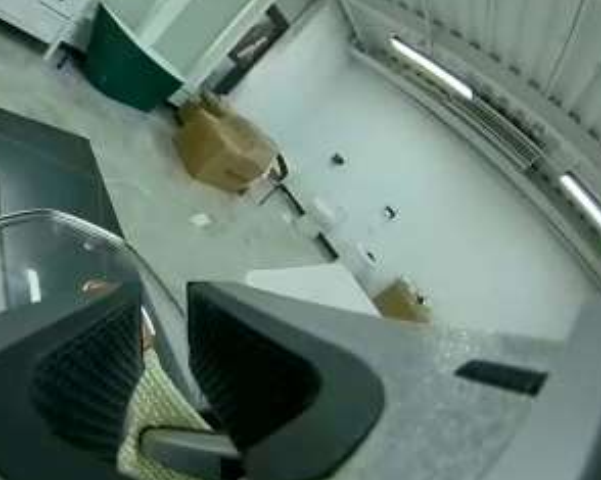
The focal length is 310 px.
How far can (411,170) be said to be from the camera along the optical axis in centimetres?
463.8

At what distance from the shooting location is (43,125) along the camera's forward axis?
35.3 centimetres

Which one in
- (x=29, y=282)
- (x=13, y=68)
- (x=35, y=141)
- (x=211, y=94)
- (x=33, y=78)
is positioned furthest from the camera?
(x=211, y=94)

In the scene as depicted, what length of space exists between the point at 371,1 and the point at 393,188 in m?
2.569

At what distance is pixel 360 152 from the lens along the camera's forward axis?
16.014ft

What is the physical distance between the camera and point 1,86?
3.476ft

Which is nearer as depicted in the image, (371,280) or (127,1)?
(127,1)

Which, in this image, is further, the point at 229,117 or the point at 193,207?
the point at 229,117

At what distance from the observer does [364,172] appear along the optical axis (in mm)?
4864

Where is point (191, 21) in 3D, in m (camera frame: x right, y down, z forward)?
(-1.075, -2.442, 2.739)

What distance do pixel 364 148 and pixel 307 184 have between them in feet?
3.466

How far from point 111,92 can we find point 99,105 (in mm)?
312

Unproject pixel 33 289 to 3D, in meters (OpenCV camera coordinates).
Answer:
(-0.252, 0.071, 0.241)

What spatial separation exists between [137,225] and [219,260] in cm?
70.8

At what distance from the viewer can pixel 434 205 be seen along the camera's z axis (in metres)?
4.555

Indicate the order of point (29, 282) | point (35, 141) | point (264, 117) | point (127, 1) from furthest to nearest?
point (264, 117) > point (127, 1) > point (35, 141) > point (29, 282)

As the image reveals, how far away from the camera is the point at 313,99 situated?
509.1 cm

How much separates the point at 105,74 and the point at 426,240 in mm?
4468

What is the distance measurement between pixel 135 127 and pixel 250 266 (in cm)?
158.2

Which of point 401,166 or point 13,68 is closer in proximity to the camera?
point 13,68

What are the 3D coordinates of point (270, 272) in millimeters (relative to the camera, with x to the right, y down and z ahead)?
(-111, 129, 1275)

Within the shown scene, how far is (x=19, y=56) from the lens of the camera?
4.298ft

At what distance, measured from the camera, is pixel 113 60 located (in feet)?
6.371
